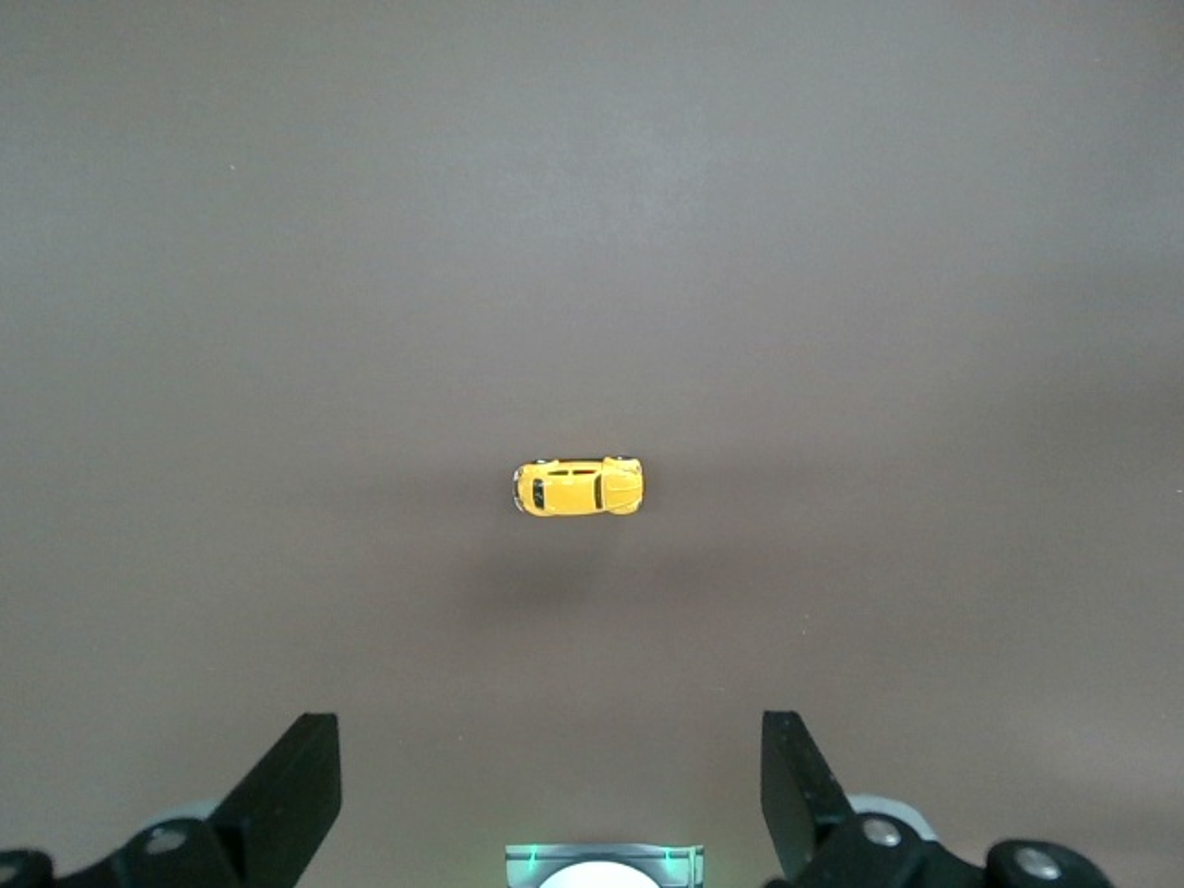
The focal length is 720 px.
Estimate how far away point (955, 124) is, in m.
0.56
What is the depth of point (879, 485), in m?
0.62
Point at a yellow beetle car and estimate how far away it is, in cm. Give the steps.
Pixel: (548, 485)
Opposite edges: (515, 489), (643, 483)
Size in pixels = sqrt((643 - 515)^2 + (489 - 483)^2) = 128 px
Real size: about 10.7 cm
Depth = focal length * real size / size in pixels = 720 * 10.7 / 128 = 60.2 cm
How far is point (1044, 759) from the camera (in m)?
0.68
